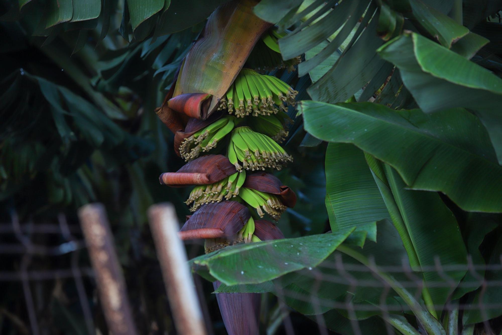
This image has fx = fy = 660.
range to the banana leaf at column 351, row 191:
2.03 m
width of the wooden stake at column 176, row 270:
0.05 m
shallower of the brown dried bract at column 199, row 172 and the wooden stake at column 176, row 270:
The wooden stake
